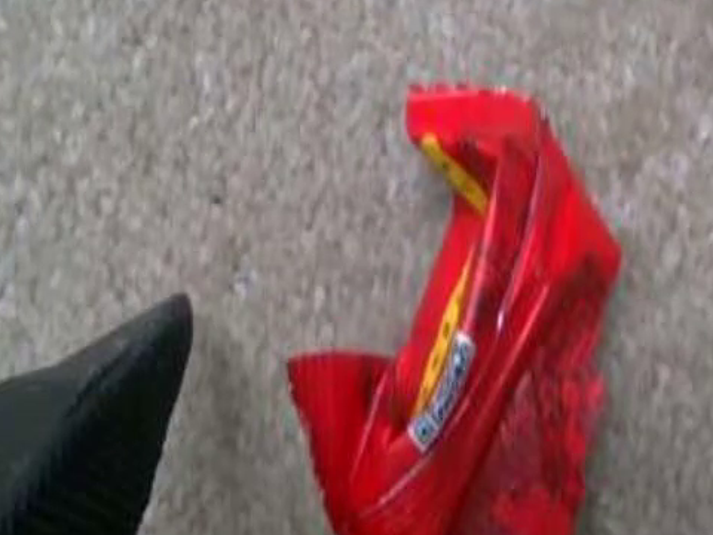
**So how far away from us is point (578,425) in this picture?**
11.5 centimeters

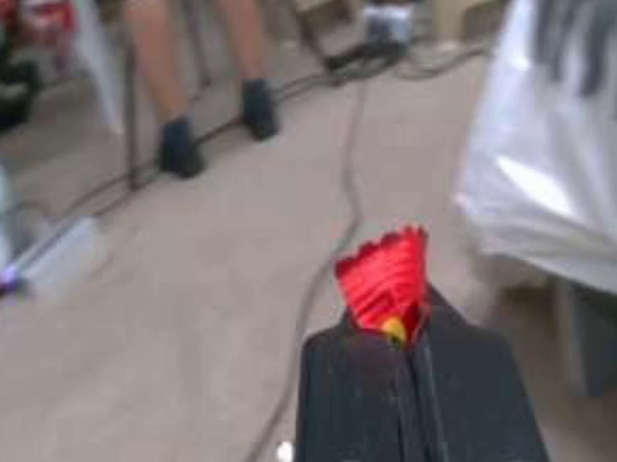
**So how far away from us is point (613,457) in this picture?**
71.6 centimeters

